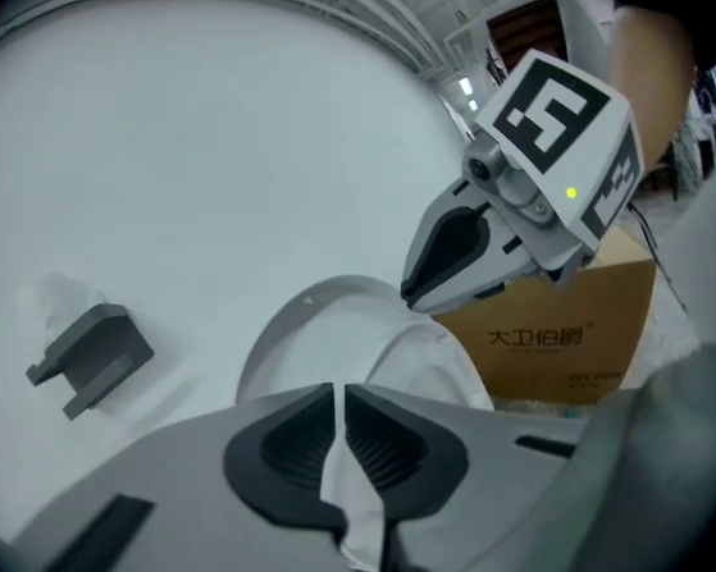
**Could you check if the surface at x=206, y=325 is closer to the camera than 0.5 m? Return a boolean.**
True

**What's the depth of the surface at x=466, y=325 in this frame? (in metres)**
About 0.70 m.

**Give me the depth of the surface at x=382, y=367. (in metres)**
About 0.27 m.

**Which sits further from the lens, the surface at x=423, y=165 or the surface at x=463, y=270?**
The surface at x=423, y=165.

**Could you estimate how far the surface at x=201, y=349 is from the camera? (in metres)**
About 0.25 m.

